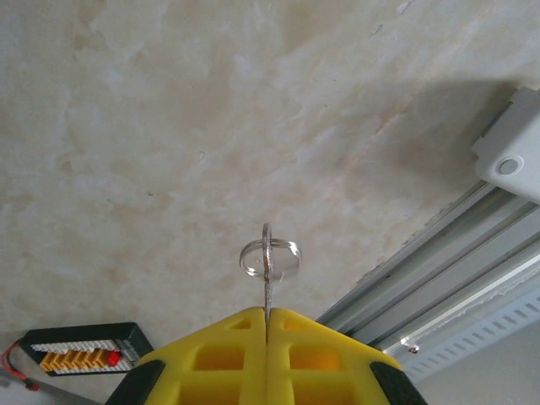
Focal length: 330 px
[request] Range to pixel (209,300)? Reply in plain English.
[reply] Maybe 327 mm.
[request] How far are pixel (143,194) and pixel (525,82) from each other? Reply in plain English.
[reply] They're about 268 mm apart.
[request] Could you estimate how much farther pixel (143,194) is from the camera than pixel (466,85)? Reply in plain English.
[reply] Pixel (143,194) sits 65 mm further back.
